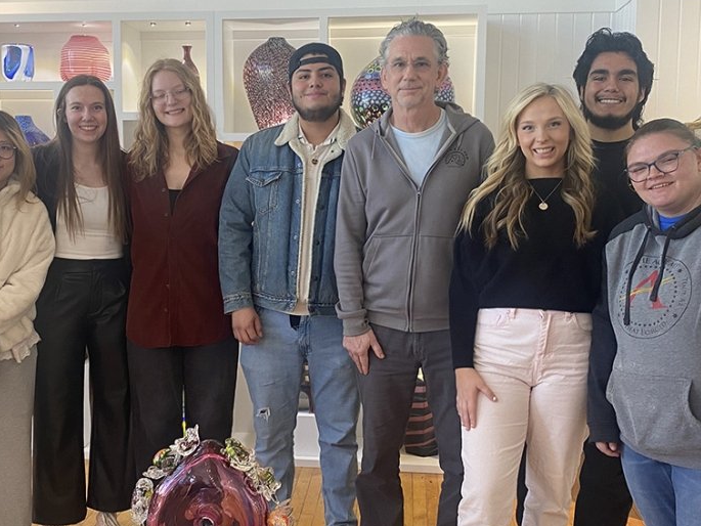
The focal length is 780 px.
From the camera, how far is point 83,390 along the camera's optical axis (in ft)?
8.21

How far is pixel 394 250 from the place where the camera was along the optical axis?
2.07m

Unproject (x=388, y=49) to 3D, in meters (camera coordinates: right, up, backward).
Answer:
(0.10, 0.57, -2.10)

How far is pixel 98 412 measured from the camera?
2.51 metres

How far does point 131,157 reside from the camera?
7.91 feet

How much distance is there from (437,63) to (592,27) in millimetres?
1836

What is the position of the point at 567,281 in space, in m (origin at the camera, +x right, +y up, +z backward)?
(0.50, -0.04, -1.83)

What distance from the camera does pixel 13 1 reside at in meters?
3.77

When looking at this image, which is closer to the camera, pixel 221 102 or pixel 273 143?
pixel 273 143

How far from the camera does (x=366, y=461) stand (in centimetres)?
222

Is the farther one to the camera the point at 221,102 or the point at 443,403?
the point at 221,102

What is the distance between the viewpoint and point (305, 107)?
89.4 inches

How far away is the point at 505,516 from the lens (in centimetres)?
189

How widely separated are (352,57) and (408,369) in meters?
2.03

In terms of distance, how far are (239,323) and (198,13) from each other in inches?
70.2

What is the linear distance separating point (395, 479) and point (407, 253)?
26.8 inches

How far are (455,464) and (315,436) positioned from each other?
1463 millimetres

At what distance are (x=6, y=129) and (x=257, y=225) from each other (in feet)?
2.58

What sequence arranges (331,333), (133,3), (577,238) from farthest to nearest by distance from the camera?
(133,3), (331,333), (577,238)

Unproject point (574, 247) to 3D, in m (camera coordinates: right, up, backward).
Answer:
(0.52, 0.04, -1.84)

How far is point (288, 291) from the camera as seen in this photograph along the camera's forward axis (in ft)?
7.46

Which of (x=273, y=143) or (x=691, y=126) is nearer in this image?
(x=273, y=143)

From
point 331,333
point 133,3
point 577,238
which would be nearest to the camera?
point 577,238
